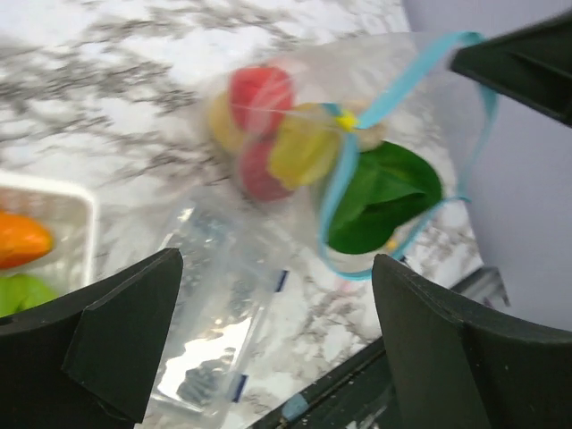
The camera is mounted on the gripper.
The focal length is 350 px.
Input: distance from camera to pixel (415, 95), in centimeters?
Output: Close to 73.3 centimeters.
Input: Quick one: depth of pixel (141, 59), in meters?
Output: Maybe 0.388 meters.
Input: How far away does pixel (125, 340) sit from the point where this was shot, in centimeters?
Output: Somewhere near 10.0 centimeters.
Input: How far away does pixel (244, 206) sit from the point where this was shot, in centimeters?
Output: Estimated at 43.0 centimeters.
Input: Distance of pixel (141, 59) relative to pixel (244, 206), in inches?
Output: Roughly 7.9 inches in a straight line.
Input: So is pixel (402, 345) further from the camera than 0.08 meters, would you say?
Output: Yes
